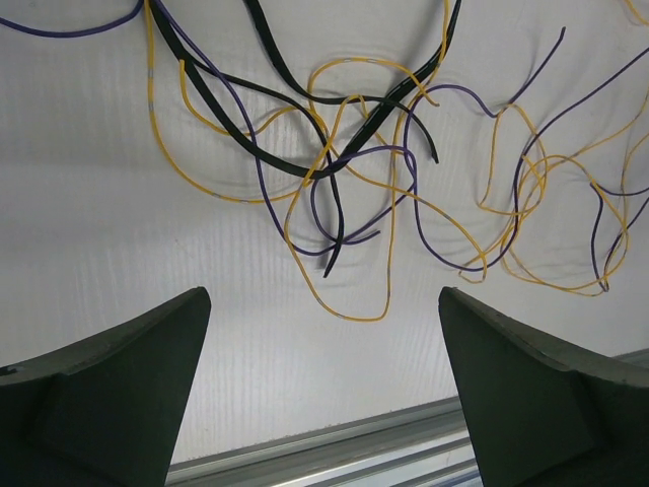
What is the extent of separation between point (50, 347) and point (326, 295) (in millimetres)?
140

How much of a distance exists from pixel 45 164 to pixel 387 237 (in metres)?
0.17

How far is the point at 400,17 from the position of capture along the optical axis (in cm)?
19.7

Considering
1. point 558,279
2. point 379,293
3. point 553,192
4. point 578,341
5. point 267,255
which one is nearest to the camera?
point 267,255

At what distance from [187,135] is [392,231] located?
126mm

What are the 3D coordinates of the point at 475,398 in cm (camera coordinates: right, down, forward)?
(4.3, 4.3, 11.4)

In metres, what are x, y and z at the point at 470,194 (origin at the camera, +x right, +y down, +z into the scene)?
(0.092, -0.035, 0.254)

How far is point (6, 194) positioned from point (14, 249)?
23 millimetres

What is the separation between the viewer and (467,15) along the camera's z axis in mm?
211

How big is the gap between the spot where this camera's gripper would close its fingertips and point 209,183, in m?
0.08

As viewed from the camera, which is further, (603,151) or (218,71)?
(603,151)

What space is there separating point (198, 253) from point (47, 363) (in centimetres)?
12.0

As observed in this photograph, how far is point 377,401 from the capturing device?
0.935ft

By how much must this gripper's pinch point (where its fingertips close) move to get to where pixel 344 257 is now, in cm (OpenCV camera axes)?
(1.2, -1.3, 8.2)

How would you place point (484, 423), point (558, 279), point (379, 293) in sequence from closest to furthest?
point (484, 423)
point (379, 293)
point (558, 279)

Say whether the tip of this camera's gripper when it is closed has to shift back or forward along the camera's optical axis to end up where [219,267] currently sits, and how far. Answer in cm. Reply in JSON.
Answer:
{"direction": "forward", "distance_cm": 5.4}

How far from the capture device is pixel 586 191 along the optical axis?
0.30 metres

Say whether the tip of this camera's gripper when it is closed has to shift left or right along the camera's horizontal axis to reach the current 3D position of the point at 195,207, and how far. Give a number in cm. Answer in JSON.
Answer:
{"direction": "left", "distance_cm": 6.1}

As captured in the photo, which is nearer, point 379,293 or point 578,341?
point 379,293

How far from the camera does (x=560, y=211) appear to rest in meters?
0.29

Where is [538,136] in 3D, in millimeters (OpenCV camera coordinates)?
(141, -75, 261)

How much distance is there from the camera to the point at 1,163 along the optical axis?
153 mm

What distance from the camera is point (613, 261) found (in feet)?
1.14

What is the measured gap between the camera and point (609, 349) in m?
0.40

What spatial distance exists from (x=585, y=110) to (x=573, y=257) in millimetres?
116

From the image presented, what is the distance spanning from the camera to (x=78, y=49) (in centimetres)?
15.1

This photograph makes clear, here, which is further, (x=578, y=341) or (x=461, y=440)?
(x=578, y=341)
